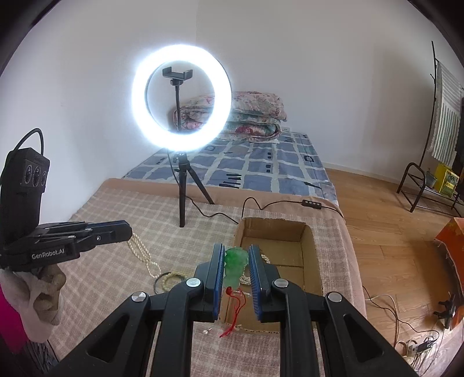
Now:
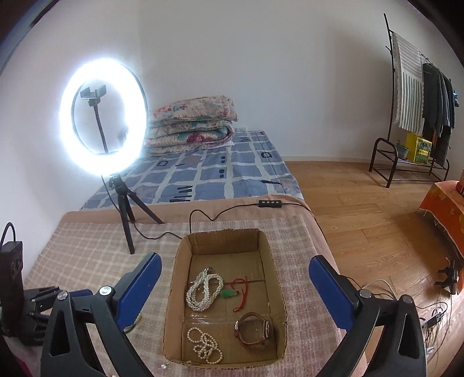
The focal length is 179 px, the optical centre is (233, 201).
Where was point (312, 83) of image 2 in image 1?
[358, 97]
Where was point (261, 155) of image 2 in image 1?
[304, 158]
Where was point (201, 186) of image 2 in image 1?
[250, 177]
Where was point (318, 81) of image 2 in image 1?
[364, 96]
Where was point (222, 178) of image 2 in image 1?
[268, 173]
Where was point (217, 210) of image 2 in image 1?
[266, 201]
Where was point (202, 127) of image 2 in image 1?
[252, 121]
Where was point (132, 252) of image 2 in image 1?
[182, 225]
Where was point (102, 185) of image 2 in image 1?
[147, 158]
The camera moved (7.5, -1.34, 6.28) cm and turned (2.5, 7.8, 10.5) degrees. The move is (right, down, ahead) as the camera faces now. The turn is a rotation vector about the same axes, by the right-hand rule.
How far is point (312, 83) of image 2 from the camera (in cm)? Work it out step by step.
Same point in image 1: (358, 97)
Lens distortion: too large to triangulate
Depth by eye ≈ 118.4 cm
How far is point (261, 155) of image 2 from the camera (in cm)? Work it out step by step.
Same point in image 1: (304, 158)
Lens distortion: too large to triangulate
Depth by eye ≈ 94.7 cm
